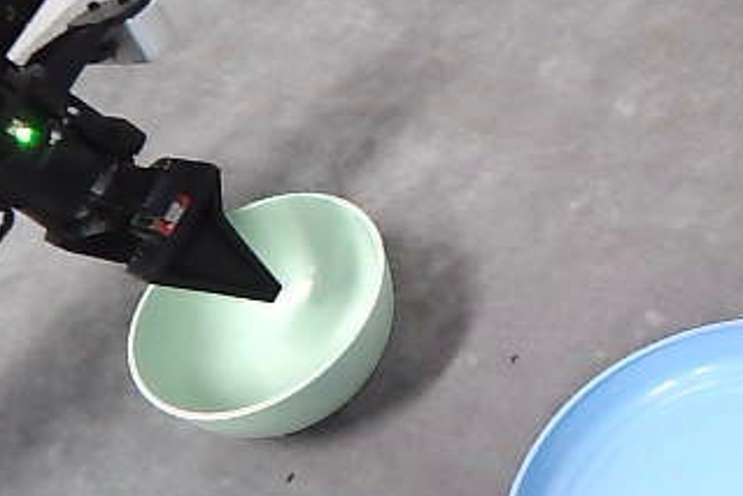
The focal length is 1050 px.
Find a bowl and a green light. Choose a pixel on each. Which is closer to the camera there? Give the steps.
Bowl: pixel (229, 364), depth ≈ 54.2 cm
Green light: pixel (26, 136), depth ≈ 43.2 cm
Depths: 43.2 < 54.2
Answer: green light
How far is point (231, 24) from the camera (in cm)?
74.9
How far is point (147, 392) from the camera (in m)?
0.49
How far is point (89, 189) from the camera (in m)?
0.45
